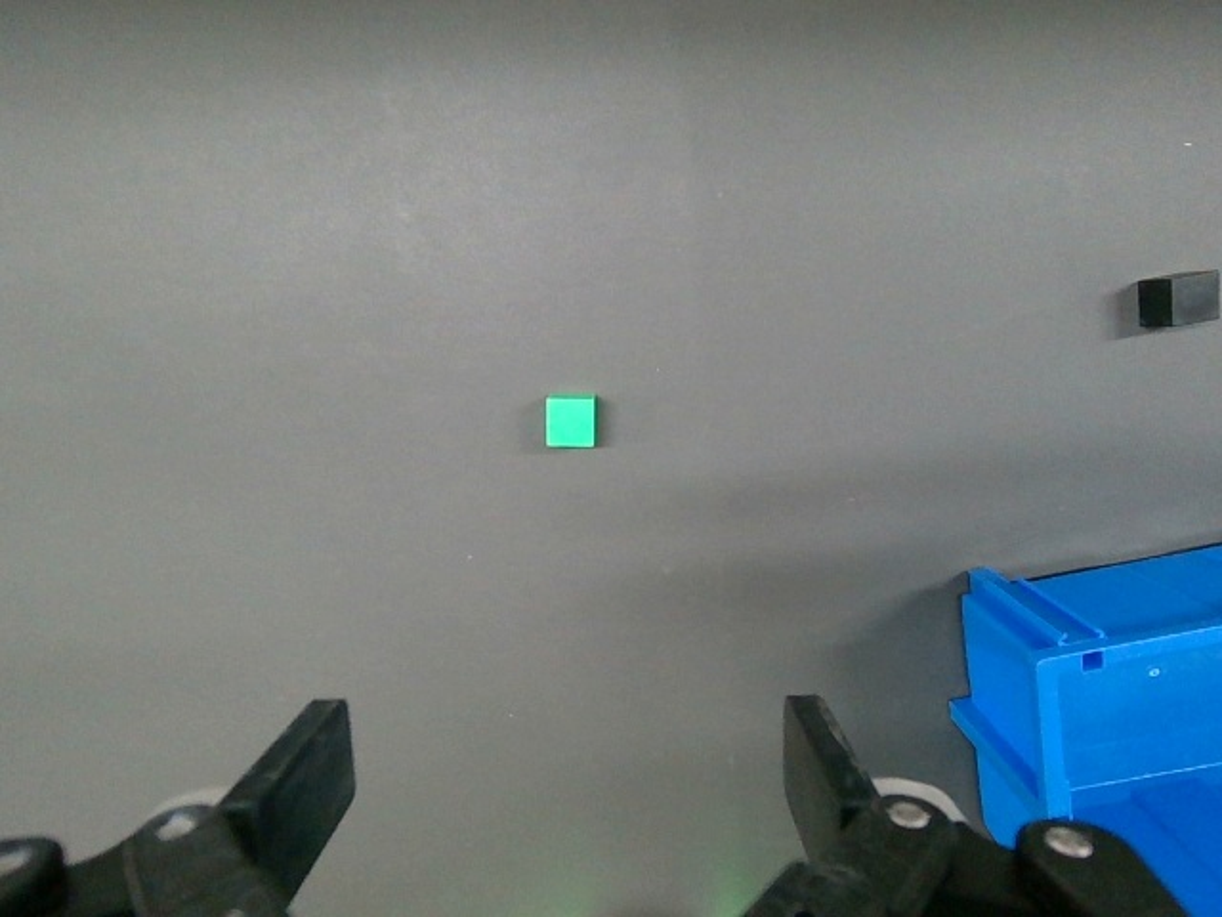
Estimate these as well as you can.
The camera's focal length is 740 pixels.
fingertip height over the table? I'd estimate 16.5 inches.
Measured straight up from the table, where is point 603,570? It's 0.0 inches up.
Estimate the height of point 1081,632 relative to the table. Its height is 5.0 inches.
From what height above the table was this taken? It's 22.4 inches up.
